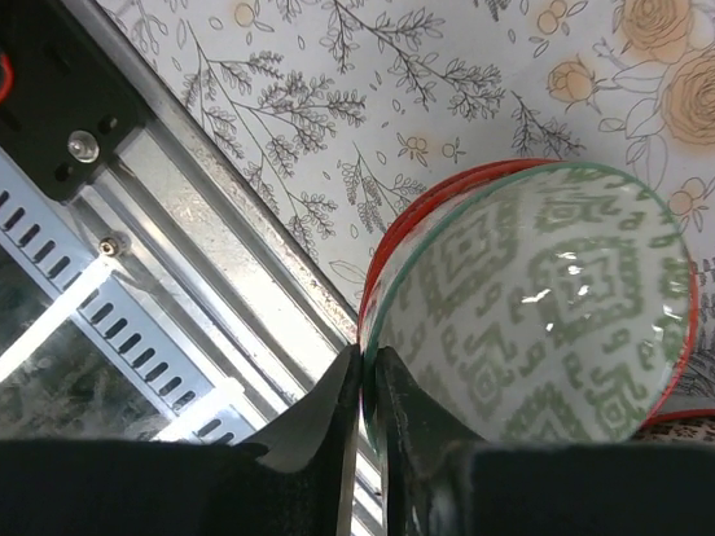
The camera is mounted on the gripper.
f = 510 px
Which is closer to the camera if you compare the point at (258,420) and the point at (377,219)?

the point at (377,219)

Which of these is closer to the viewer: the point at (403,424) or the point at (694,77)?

the point at (403,424)

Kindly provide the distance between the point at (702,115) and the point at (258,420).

about 262 millimeters

